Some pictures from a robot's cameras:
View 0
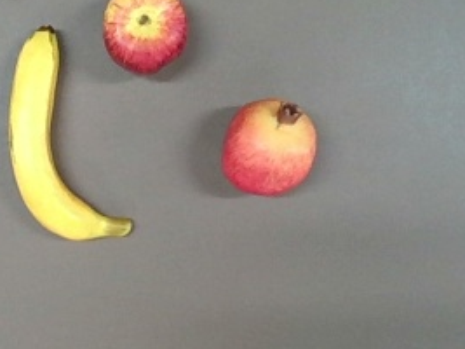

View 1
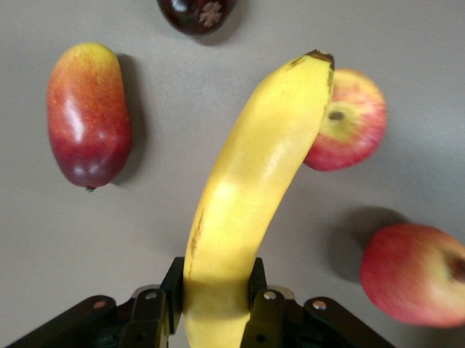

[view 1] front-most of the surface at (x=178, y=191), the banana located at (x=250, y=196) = banana located at (x=250, y=196)
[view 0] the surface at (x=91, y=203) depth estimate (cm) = 60.4
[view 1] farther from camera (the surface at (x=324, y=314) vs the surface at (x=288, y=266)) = surface at (x=288, y=266)
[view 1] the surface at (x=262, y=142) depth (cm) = 11.9
